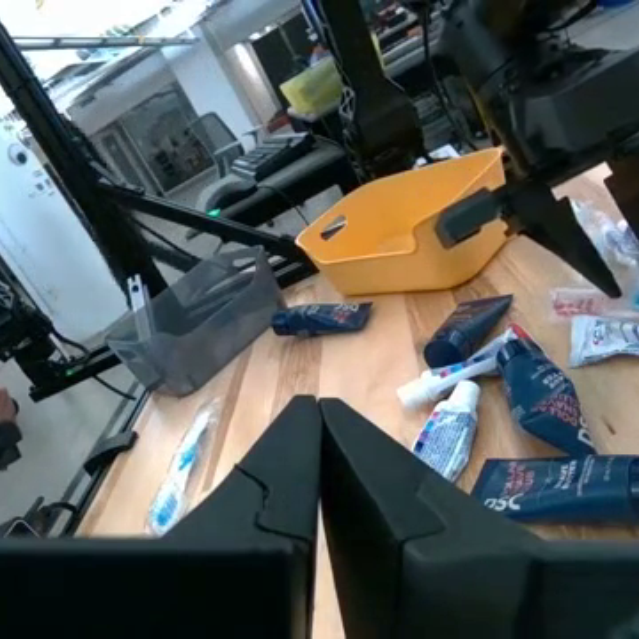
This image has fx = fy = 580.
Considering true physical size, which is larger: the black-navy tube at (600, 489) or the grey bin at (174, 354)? the grey bin
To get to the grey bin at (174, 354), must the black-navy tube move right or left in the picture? left
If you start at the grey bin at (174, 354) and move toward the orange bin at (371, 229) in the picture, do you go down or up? up
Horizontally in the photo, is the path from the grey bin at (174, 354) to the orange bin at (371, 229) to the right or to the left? right
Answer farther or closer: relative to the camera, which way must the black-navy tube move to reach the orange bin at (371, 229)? farther
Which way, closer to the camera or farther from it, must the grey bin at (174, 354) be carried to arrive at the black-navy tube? closer
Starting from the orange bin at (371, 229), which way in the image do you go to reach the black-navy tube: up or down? down
